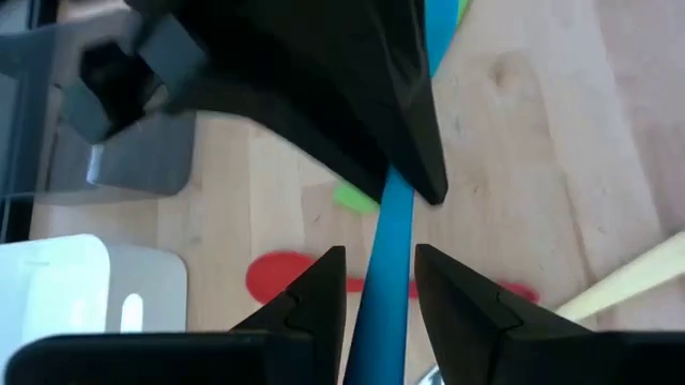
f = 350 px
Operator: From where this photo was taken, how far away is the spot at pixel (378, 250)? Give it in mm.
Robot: approximately 86 millimetres
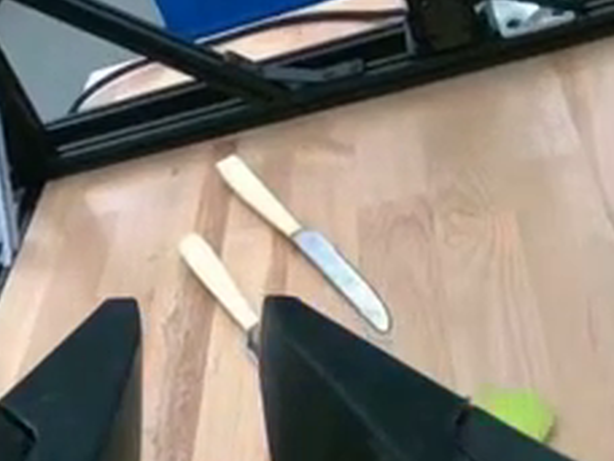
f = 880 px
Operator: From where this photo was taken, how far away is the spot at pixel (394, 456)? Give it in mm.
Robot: approximately 71 millimetres
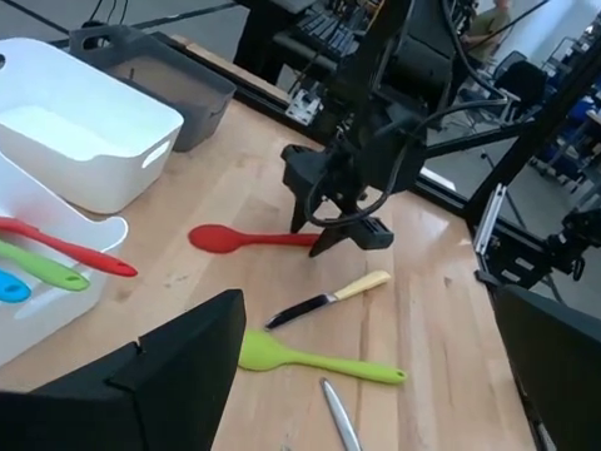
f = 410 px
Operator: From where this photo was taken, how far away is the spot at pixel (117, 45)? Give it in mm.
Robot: approximately 642 millimetres
